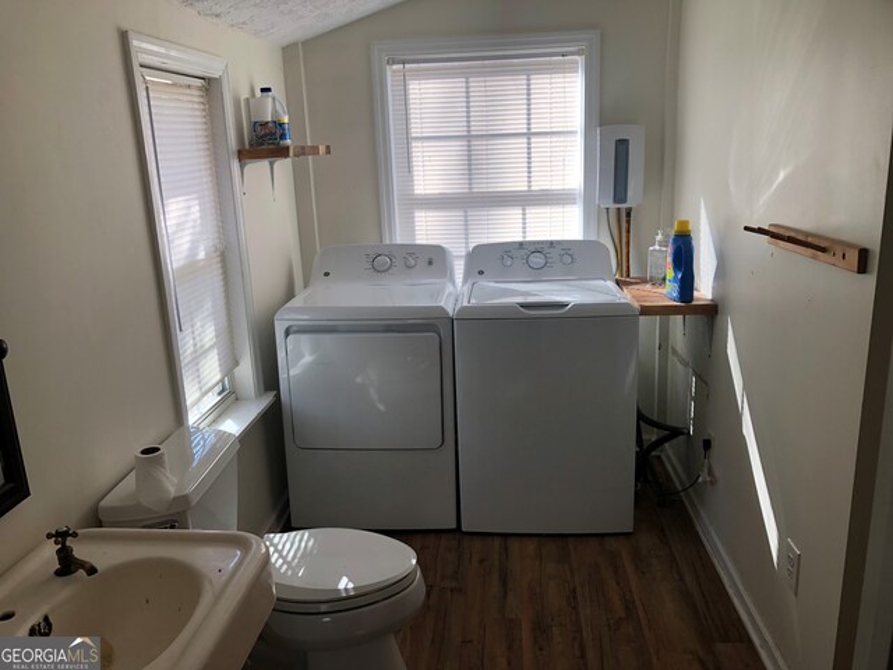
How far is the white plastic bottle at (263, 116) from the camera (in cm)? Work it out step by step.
Endpoints: (260, 87), (264, 145)
True size ≈ 20.6 cm
Size in pixels = √((264 − 260)² + (145 − 87)²) = 58 px
Focal length ≈ 750 px
Depth = focal length × true size ÷ size in pixels = 750 × 20.6 ÷ 58 = 266.4 cm
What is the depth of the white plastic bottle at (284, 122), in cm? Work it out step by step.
Endpoints: (280, 100), (284, 145)
True size ≈ 16.2 cm
Size in pixels = √((284 − 280)² + (145 − 100)²) = 45 px
Depth = focal length × true size ÷ size in pixels = 750 × 16.2 ÷ 45 = 270.0 cm
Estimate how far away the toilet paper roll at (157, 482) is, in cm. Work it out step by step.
Endpoints: (154, 445), (158, 511)
True size ≈ 14.3 cm
Size in pixels = √((158 − 154)² + (511 − 445)²) = 66 px
Depth = focal length × true size ÷ size in pixels = 750 × 14.3 ÷ 66 = 162.5 cm
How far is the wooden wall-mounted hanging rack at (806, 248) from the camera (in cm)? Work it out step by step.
Endpoints: (744, 225), (867, 267)
True size ≈ 28.6 cm
Size in pixels = √((867 − 744)² + (267 − 225)²) = 130 px
Depth = focal length × true size ÷ size in pixels = 750 × 28.6 ÷ 130 = 165.0 cm
